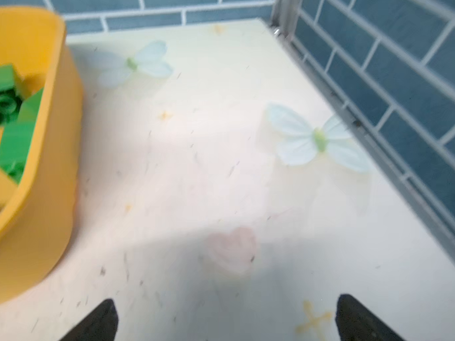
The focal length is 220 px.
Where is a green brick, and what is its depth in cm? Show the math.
Position in the image: (18, 132)
Edge pixels: (7, 175), (20, 123)
Size in pixels = √((20 - 7)² + (175 - 123)²) = 54 px
Physical size ≈ 4.1 cm
Distance from the camera = focal length · physical size / size in pixels = 220 · 4.1 / 54 = 16.7 cm
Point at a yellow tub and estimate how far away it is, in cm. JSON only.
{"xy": [21, 36], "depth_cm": 22.0}
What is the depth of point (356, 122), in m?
0.322
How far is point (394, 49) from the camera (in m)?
0.253
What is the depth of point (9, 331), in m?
0.130
